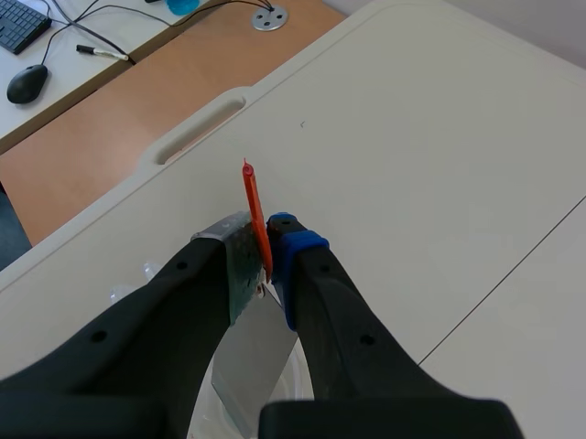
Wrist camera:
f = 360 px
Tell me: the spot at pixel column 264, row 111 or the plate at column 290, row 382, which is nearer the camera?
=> plate at column 290, row 382
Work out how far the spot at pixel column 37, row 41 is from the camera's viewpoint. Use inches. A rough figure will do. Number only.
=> 31
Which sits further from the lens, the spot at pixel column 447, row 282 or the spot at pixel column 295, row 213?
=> spot at pixel column 295, row 213
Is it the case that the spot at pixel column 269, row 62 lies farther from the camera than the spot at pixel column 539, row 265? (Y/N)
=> Y
